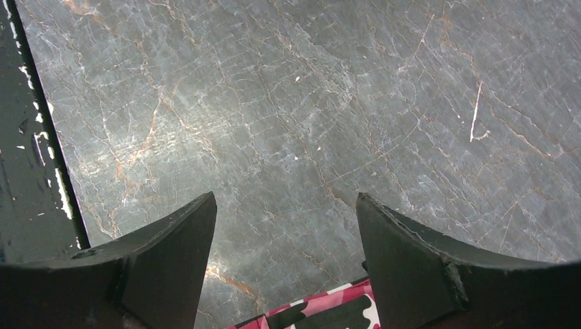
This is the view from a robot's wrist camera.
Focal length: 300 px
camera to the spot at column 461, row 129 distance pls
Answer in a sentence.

Relative to the camera, the spot at column 461, row 129 sits at a depth of 301 mm.

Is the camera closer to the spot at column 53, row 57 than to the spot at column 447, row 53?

Yes

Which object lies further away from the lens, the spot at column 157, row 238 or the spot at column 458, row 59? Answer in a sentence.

Looking at the spot at column 157, row 238 and the spot at column 458, row 59, the one further back is the spot at column 458, row 59.

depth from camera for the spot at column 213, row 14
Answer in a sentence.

Along the camera's viewing axis, the spot at column 213, row 14 is 295 mm out.

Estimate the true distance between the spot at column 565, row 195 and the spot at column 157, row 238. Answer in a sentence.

The segment joining the spot at column 565, row 195 and the spot at column 157, row 238 has a length of 386 mm.

